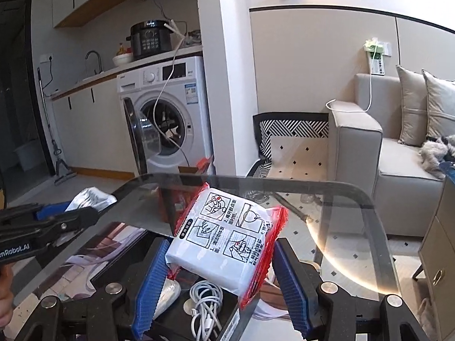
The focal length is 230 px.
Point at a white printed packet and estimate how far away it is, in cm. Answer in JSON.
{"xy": [225, 237], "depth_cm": 11.3}
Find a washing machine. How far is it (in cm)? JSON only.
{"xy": [181, 118], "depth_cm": 124.5}
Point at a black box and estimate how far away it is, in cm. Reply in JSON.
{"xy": [171, 330], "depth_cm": 18.3}
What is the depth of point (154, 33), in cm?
118.3
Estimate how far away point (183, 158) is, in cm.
133.4
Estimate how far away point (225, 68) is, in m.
1.063
